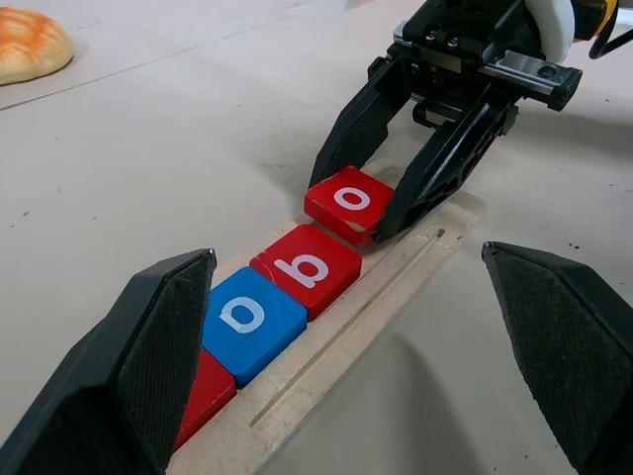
Operator: between point [255, 34] and point [368, 130] which is further from camera
Reply in plain English.
Robot: Of the pair point [255, 34] and point [368, 130], the one farther out is point [255, 34].
Operator: Estimate the extra distance from the camera to point [48, 59] compared with point [359, 119]. (in cm) No need to be exact. Reply in plain English.
Robot: Relative to point [359, 119], point [48, 59] is further back by 11 centimetres.
Operator: How far does point [255, 34] sit from point [368, 130] in cm? No need to be exact. Reply in plain English.
Robot: The distance separating point [368, 130] and point [255, 34] is roughly 25 centimetres.
Operator: How far into the scene is point [487, 194], counting from the camera in cm? No need to be exact. Reply in plain English.
Robot: The camera depth at point [487, 194] is 20 centimetres.
Operator: Which is closer: point [554, 216], point [322, 344]? Reply in plain English.
Robot: Depth-wise, of point [554, 216] and point [322, 344], the nearer is point [322, 344].
Operator: Find the real distance, not the image one, between point [487, 194] and point [48, 59]. (in cm) No need to be exact. Reply in plain English.
Robot: The actual distance between point [487, 194] and point [48, 59] is close to 32 centimetres.
Operator: Quick check: how far is point [359, 119] from point [322, 344] in cm? No need to be exact. Reply in plain English.
Robot: Between point [359, 119] and point [322, 344], the distance is 11 centimetres.
